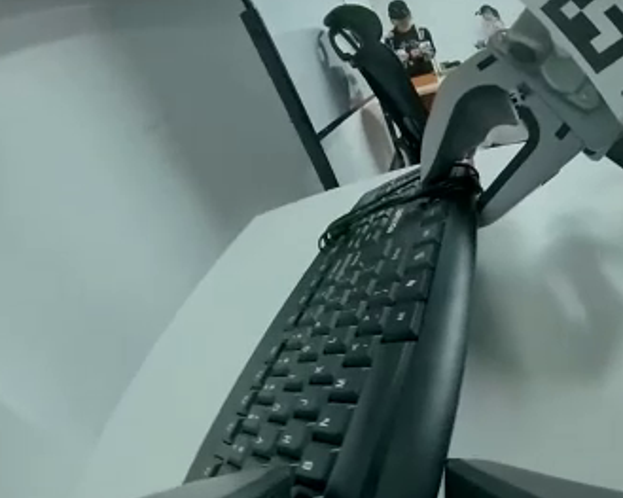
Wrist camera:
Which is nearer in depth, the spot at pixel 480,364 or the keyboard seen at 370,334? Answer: The keyboard seen at 370,334.
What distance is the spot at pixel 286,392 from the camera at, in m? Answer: Roughly 0.110 m.
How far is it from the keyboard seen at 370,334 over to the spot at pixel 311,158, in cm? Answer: Roughly 63.5 cm.
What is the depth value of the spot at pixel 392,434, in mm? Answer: Roughly 76 mm.
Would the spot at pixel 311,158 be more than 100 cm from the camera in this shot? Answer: No.
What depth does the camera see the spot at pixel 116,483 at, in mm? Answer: Roughly 192 mm.
